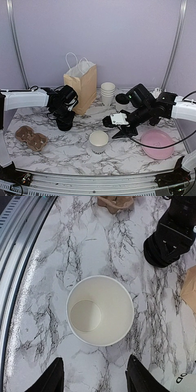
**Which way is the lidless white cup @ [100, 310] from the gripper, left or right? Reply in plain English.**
Pretty sure it's right.

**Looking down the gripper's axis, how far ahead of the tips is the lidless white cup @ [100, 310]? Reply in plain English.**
Around 6.8 in forward.

